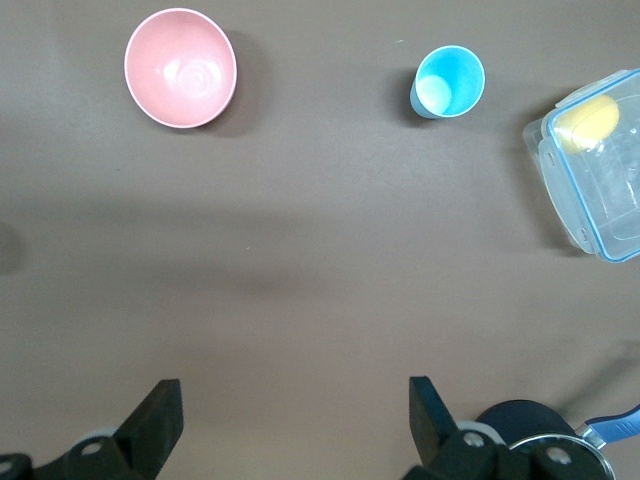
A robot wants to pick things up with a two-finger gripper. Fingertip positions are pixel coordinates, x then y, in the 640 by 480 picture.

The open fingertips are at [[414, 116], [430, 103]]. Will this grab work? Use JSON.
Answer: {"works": true}

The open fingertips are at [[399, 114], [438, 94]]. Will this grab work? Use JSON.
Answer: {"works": true}

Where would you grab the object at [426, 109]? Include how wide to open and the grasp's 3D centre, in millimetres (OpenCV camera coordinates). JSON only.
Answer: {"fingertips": [[409, 111], [427, 98]], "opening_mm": 27, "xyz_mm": [119, -169, 478]}

